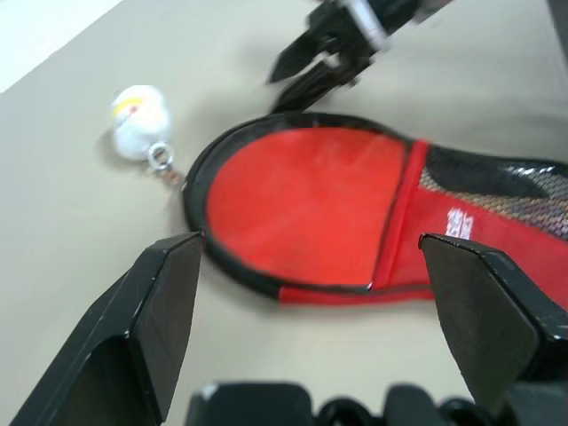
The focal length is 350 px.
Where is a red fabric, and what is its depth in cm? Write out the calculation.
Position in the image: (298, 203)
Opposite edges: (215, 180), (387, 219)
Span in the image = √((387 - 215)² + (219 - 180)²) = 176 px
Real span ≈ 13.3 cm
Depth = focal length · real span / span in the image = 350 · 13.3 / 176 = 26.4 cm
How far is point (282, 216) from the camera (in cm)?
25.3
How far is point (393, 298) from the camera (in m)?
0.22
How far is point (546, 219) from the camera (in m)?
0.24
